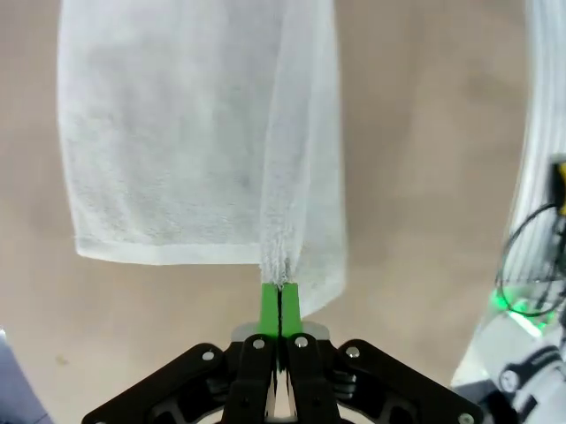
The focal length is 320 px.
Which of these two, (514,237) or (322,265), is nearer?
(322,265)

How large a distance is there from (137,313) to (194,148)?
0.168 meters

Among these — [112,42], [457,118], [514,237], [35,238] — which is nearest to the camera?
[112,42]

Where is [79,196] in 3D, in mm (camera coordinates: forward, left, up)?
(238, 175, 18)

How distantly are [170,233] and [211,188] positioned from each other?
53mm

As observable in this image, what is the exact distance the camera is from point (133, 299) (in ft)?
0.896

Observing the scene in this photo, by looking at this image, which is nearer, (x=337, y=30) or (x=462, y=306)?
(x=337, y=30)

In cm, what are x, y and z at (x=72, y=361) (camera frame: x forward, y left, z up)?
(30.4, 25.6, -17.7)

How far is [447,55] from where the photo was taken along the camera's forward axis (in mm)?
211

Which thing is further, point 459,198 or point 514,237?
point 514,237

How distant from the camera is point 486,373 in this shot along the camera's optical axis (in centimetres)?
45.6

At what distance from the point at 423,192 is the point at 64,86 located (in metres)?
0.313

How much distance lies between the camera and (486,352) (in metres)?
0.452

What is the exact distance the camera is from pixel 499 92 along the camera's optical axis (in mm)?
220

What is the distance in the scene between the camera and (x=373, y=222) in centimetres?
25.6

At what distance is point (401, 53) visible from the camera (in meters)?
0.212

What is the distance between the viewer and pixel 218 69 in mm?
213

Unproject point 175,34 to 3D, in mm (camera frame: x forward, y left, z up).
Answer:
(202, 79, 134)

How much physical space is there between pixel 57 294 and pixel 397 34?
0.396m

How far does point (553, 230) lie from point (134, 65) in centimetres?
64.2

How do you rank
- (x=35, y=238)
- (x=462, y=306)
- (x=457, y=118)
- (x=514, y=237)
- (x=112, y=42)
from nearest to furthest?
(x=112, y=42) < (x=457, y=118) < (x=35, y=238) < (x=462, y=306) < (x=514, y=237)

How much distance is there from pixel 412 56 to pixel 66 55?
27.8 centimetres

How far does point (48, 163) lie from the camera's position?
227 mm
